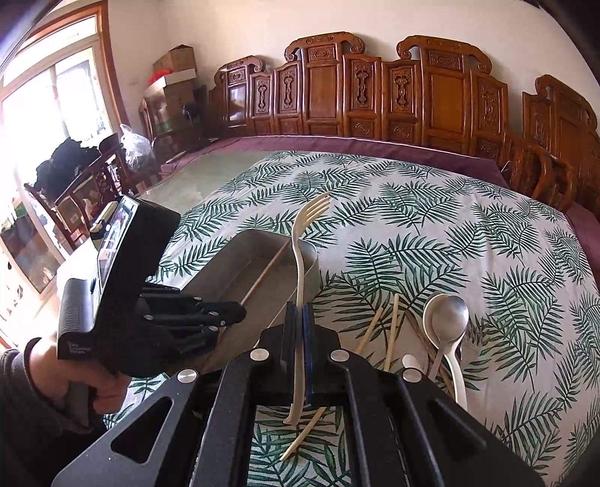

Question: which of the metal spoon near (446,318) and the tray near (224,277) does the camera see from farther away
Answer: the tray

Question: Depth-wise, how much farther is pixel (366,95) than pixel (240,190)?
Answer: roughly 46.8cm

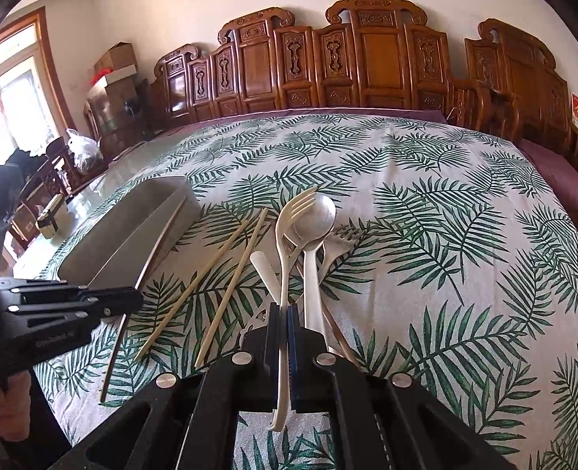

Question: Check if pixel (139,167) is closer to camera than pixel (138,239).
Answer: no

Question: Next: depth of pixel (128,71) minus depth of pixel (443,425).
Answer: roughly 129.9cm

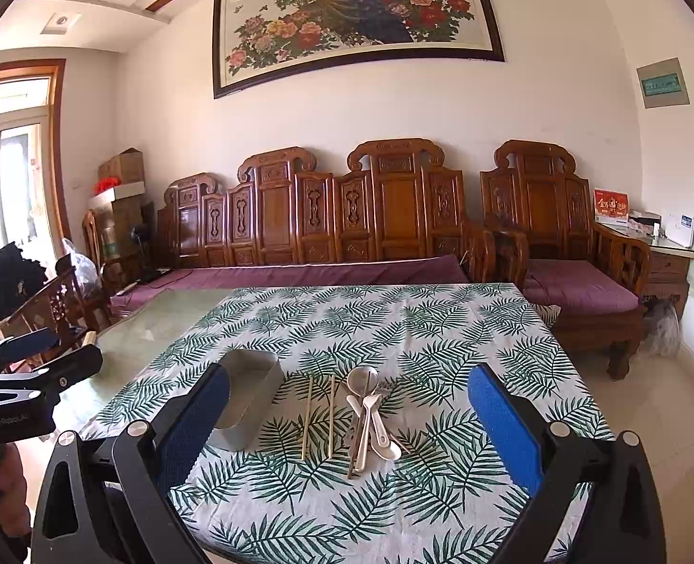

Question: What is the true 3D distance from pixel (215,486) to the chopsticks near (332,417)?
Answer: roughly 21.9cm

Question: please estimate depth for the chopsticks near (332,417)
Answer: roughly 43.9cm

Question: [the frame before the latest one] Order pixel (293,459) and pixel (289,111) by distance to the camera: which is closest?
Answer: pixel (293,459)

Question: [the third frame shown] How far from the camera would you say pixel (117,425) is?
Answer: roughly 39.6cm

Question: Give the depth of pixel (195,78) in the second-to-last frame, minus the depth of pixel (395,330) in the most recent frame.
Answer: 68.5cm

